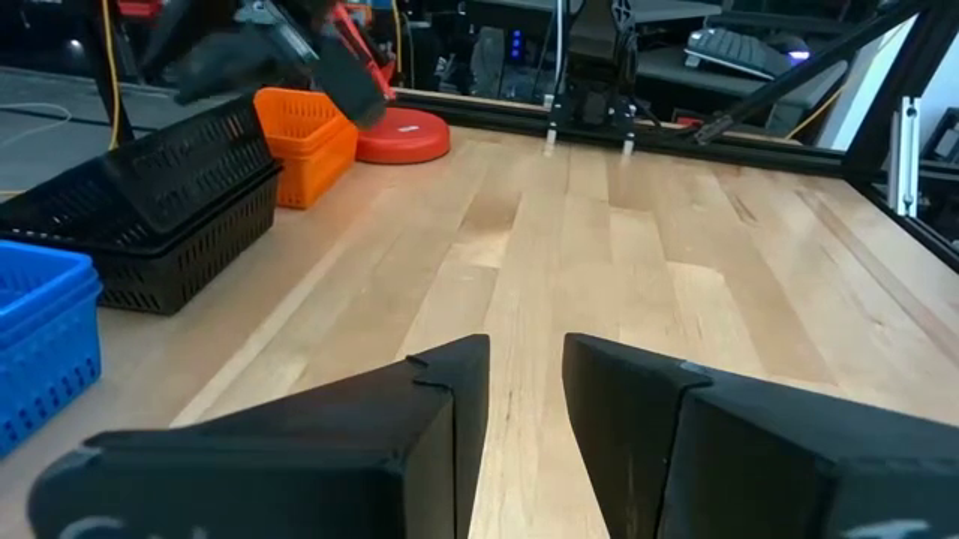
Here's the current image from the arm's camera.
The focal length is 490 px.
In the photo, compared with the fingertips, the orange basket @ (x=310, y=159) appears higher.
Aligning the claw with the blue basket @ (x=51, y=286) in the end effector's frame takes 21.0 cm to the left and 2.6 cm down.
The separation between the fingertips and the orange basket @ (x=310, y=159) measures 38.7 cm.
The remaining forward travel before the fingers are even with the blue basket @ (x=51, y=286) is 10.9 cm.
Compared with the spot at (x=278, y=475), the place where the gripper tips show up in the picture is higher.
